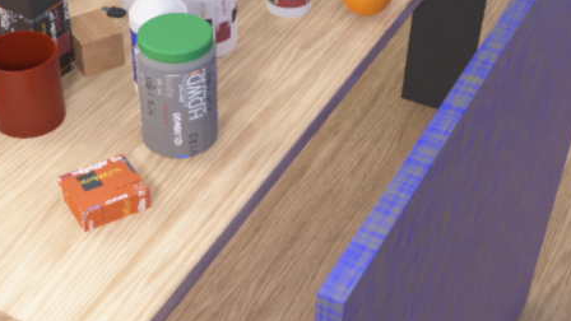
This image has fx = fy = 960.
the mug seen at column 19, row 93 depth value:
1066 mm
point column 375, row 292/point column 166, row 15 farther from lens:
Point column 166, row 15
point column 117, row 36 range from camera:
1196 mm
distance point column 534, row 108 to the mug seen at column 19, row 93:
635 mm
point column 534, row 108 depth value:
1240 mm
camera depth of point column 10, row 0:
1114 mm
